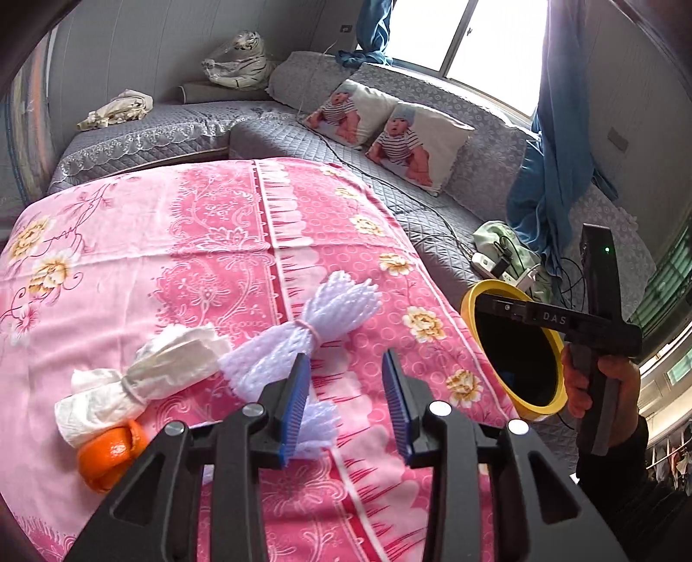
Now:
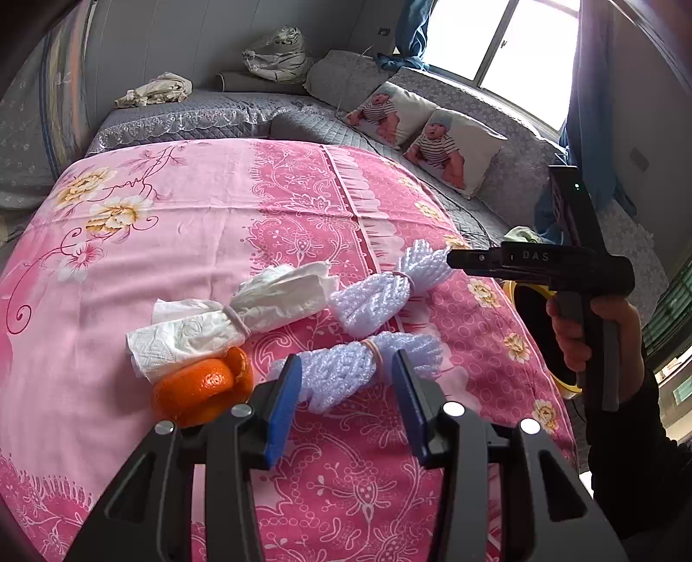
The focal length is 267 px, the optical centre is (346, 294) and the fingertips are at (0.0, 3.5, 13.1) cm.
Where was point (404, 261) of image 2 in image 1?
[311, 305]
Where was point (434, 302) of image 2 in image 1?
[356, 346]
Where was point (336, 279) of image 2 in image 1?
[227, 339]
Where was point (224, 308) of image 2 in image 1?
[122, 379]
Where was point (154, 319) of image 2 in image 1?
[73, 389]
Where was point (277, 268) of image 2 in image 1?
[173, 328]
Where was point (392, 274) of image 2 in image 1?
[294, 324]
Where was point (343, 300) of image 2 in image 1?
[231, 364]
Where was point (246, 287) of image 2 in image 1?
[139, 357]
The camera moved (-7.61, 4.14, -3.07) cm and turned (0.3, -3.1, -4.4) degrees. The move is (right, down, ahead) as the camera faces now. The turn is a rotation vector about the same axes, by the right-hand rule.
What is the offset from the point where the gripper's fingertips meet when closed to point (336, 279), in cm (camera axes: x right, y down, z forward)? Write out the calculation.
In image 1: (227, 339)
Lens distortion: too large to triangulate
Depth ≈ 22.4 cm
Right of the camera = (x - centre x) * depth / focal length = (336 - 346) * 22.4 / 267 = -0.8 cm
Down from the camera = (y - centre y) * depth / focal length = (279 - 294) * 22.4 / 267 = -1.3 cm
Offset = (right, down, depth) - fingertips = (-0.8, -1.3, 22.4) - (0.0, 3.5, 13.1) = (-0.8, -4.8, 9.3) cm
If I closed now, would that point be between the fingertips? no
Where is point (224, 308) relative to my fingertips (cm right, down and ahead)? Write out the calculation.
In image 1: (122, 379)
Lens distortion: too large to triangulate
Depth ≈ 17.5 cm
Right of the camera ≈ -8.6 cm
Down from the camera ≈ 1.0 cm
Offset = (right, down, depth) - fingertips = (-8.6, 1.0, 17.5) - (0.0, 3.5, 13.1) = (-8.6, -2.5, 4.4) cm
If I closed now, would that point be between the fingertips? no
